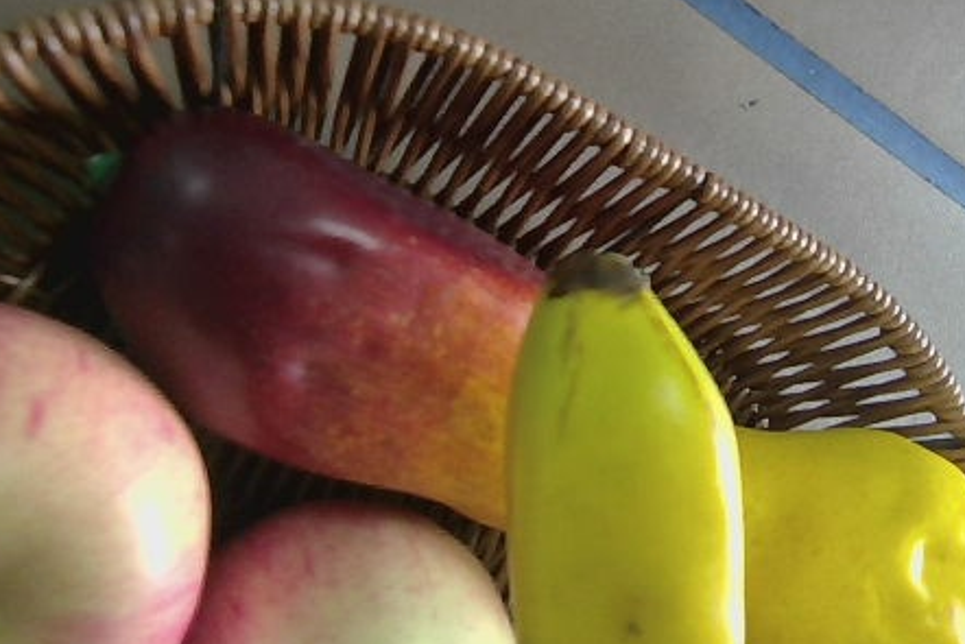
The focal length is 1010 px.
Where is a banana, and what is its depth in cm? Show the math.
Pixel: (623, 439)
Edge pixels: (509, 489), (739, 489)
Apparent size = 739 - 509 = 230 px
True size ≈ 2.6 cm
Depth = focal length * true size / apparent size = 1010 * 2.6 / 230 = 11.4 cm
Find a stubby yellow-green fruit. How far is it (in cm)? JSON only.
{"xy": [880, 594], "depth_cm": 20.9}
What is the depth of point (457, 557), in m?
0.207
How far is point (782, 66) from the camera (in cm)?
27.8
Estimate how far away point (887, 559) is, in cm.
21.1
